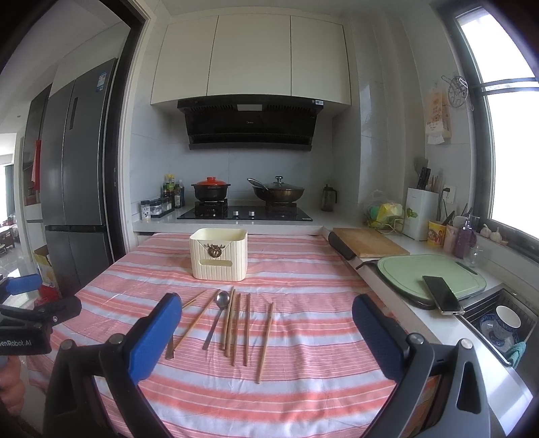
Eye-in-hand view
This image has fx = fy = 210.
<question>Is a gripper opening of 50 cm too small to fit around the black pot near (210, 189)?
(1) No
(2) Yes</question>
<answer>1</answer>
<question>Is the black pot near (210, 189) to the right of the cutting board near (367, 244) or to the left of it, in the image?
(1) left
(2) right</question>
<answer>1</answer>
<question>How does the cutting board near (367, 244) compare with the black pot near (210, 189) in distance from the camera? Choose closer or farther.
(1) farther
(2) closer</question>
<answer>2</answer>
